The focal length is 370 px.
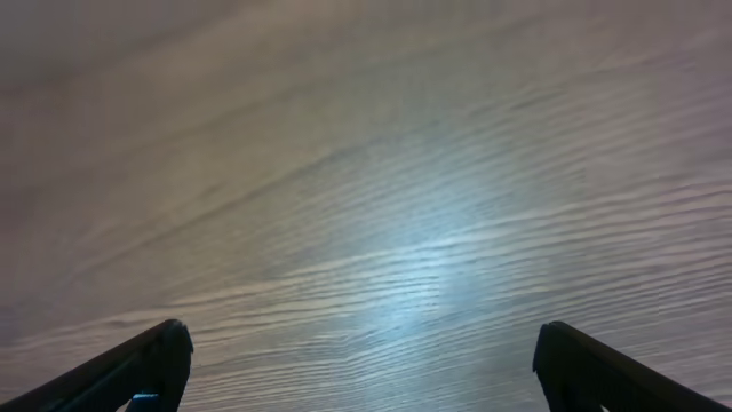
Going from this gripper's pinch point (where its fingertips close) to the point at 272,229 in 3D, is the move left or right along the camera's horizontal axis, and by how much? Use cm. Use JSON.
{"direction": "left", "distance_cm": 9.7}

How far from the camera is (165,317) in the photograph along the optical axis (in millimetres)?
407

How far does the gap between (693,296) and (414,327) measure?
0.746 feet

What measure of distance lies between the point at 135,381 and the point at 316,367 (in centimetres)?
30.6

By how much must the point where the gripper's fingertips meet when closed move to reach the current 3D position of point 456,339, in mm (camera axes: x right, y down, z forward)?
(85, 86, 236)

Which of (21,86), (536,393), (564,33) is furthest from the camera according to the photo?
(21,86)

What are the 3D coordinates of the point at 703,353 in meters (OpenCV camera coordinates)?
(0.265, 0.115, 0.286)

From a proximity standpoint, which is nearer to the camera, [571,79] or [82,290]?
[571,79]

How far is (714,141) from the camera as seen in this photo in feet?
1.056

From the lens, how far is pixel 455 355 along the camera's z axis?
32.8 cm

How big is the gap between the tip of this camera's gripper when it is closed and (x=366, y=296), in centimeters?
27.1

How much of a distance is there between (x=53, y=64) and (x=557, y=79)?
66.6 centimetres

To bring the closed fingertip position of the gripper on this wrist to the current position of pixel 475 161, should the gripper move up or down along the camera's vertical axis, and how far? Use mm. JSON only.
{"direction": "up", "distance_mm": 77}

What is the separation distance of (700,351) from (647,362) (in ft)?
0.125

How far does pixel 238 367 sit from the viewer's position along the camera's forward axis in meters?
0.373

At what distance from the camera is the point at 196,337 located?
0.393 meters

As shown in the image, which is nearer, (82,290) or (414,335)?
(414,335)

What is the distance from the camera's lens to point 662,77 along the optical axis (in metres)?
0.346

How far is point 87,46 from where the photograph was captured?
51.3cm

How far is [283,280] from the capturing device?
1.264ft

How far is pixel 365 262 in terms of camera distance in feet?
1.212

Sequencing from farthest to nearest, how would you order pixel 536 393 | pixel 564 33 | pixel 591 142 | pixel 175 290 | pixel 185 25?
pixel 185 25, pixel 175 290, pixel 564 33, pixel 591 142, pixel 536 393

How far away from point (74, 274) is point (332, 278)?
334 mm

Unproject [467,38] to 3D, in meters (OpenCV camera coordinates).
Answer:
(0.115, -0.183, 0.406)

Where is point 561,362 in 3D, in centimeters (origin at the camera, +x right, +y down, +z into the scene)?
(4.5, 3.6, 8.4)

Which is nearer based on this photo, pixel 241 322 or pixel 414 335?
pixel 414 335

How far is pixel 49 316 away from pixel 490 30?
613 mm
